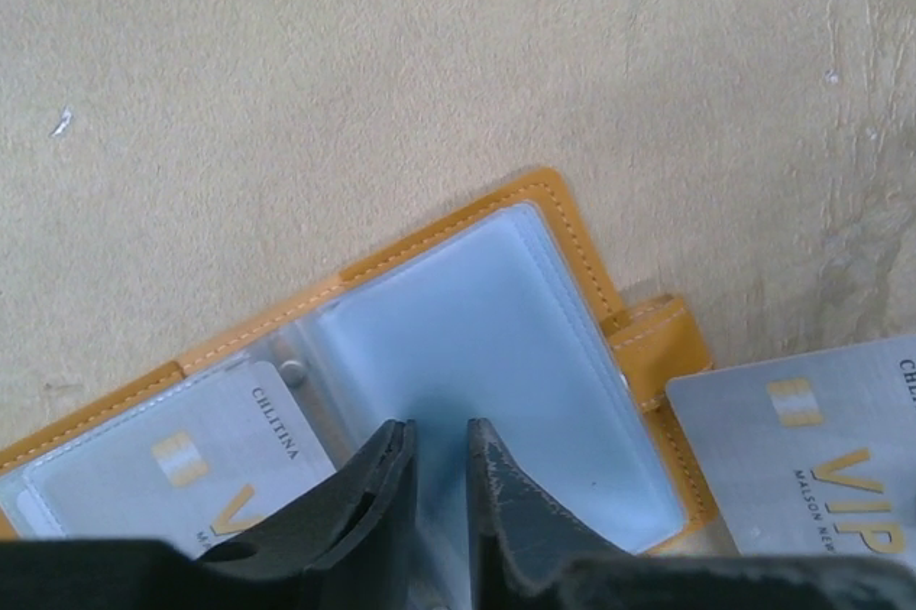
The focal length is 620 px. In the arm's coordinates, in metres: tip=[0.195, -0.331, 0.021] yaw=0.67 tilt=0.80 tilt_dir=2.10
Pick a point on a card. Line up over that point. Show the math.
Card: at (827, 431)
Where the gripper would land: (437, 427)
Offset right in the picture ≈ 0.076 m
Offset up in the picture ≈ 0.006 m
Picture right, in the arm's axes = (cos(yaw), sin(yaw)) = (cos(0.67), sin(0.67)) = (0.784, 0.621)
Picture up, in the arm's axes = (-sin(yaw), cos(yaw)) = (-0.621, 0.784)
Move = offset right * picture right + offset up * picture up = 0.076 * (0.784, 0.621) + 0.006 * (-0.621, 0.784) = (0.056, 0.052) m
New position = tip + move = (0.195, -0.331) + (0.056, 0.052) = (0.251, -0.279) m
Length of the move = sqrt(0.056^2 + 0.052^2) = 0.076 m
Lined up before the move (within 0.02 m)? 0.076 >= 0.02, so no
